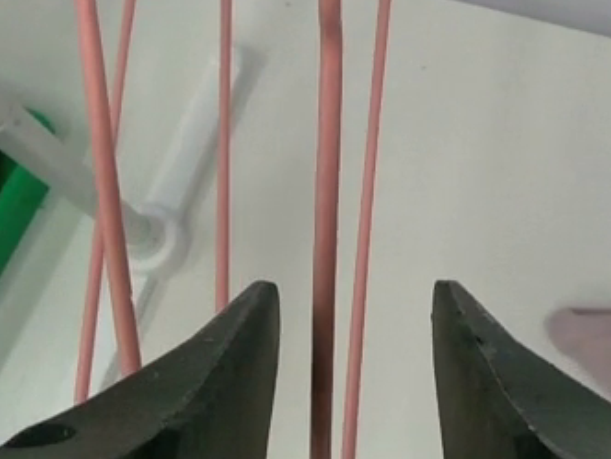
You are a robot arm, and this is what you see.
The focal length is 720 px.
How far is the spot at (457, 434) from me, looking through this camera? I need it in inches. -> 4.3 in.
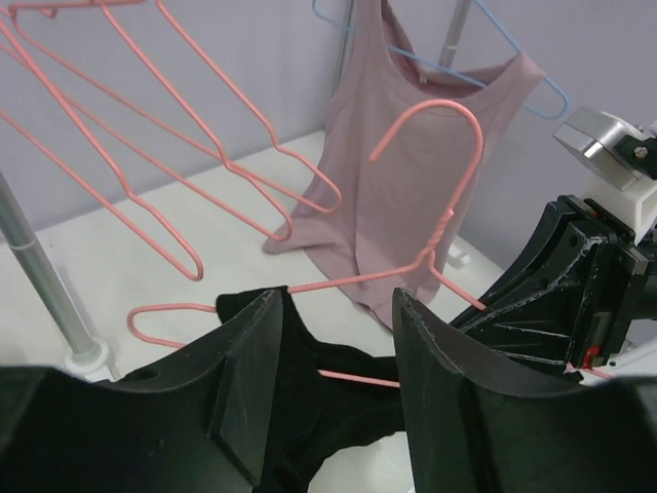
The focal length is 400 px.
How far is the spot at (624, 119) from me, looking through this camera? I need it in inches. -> 23.0 in.
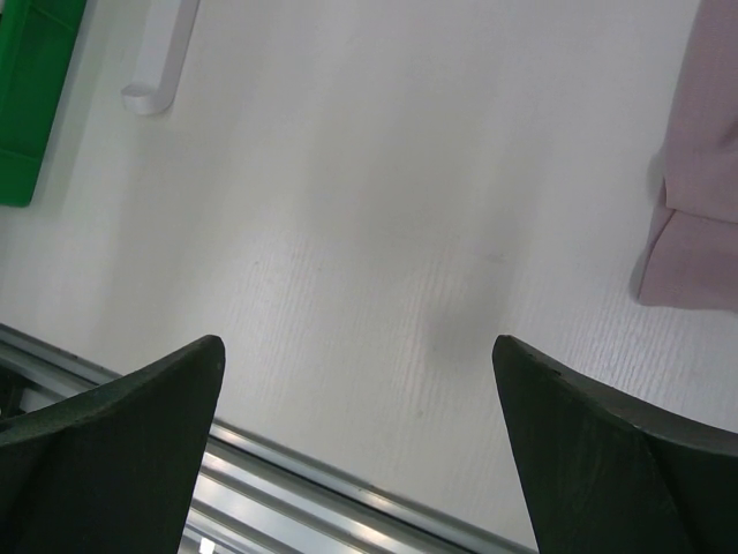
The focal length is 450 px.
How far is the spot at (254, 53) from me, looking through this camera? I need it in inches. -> 14.1 in.
